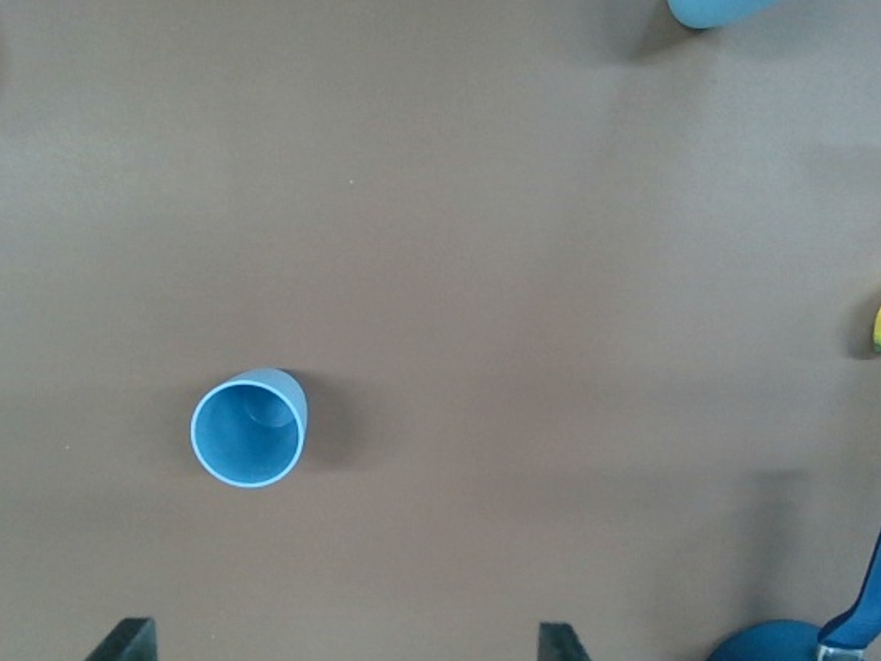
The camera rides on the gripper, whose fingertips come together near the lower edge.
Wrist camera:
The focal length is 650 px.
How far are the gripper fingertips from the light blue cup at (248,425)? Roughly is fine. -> Around 0.40 m.
